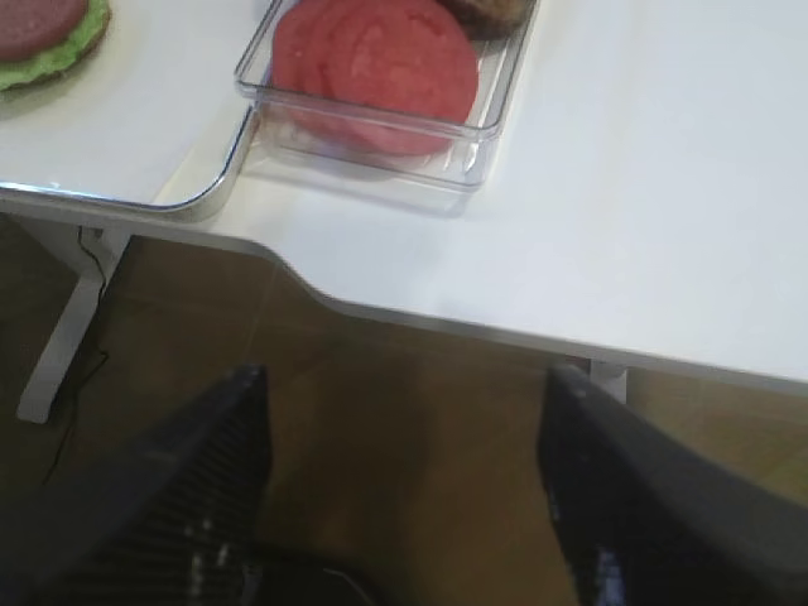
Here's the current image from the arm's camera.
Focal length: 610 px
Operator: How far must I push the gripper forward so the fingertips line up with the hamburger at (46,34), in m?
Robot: 0.270 m
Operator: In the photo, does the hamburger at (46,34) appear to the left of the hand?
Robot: Yes
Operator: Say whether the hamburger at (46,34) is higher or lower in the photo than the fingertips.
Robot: Higher
